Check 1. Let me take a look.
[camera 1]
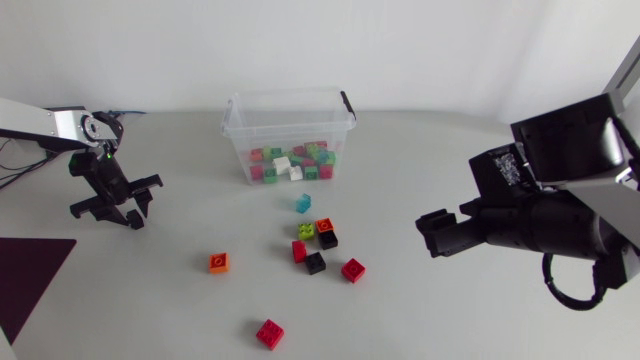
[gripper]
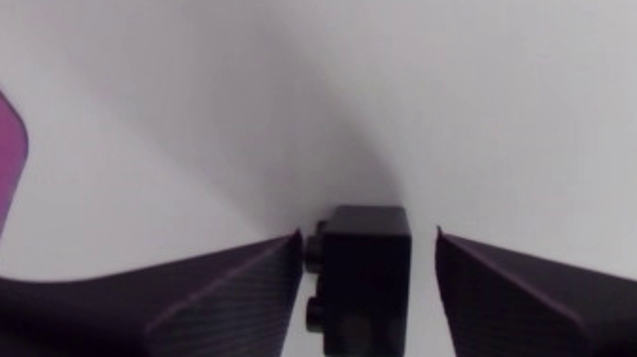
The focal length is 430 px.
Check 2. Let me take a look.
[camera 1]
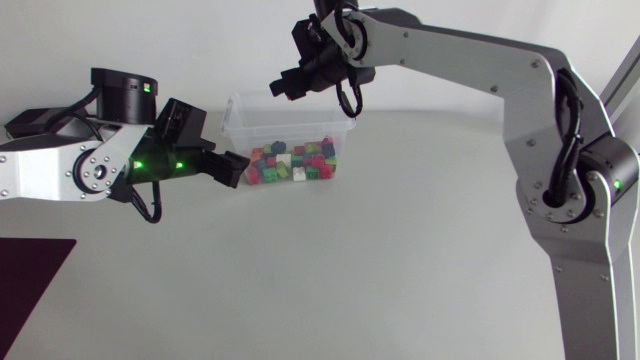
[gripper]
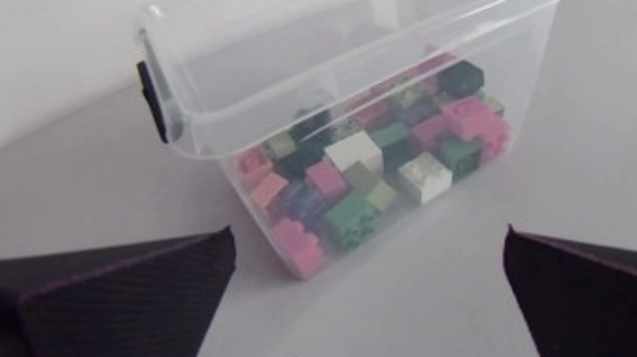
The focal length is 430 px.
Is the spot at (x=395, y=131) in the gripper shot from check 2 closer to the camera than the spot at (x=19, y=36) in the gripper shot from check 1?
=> nope
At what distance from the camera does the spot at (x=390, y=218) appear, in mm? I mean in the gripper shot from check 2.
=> 323
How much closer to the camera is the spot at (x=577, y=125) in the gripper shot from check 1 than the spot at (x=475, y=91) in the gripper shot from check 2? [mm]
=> 153
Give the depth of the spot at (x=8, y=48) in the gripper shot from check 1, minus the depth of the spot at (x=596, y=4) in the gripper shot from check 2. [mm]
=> -384
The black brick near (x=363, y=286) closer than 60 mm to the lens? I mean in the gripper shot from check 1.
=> nope
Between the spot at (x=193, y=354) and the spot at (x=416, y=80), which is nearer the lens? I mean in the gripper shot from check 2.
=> spot at (x=193, y=354)
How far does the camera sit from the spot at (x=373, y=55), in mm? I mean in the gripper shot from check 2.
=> 187
